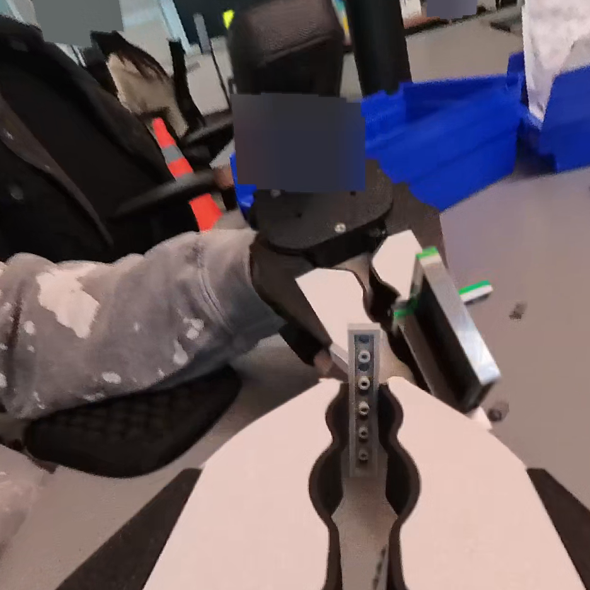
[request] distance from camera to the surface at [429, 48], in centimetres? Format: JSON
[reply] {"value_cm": 151.5}
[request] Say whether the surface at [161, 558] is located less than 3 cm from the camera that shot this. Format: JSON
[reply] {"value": false}
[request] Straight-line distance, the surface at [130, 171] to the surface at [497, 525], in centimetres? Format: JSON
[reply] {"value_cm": 136.1}
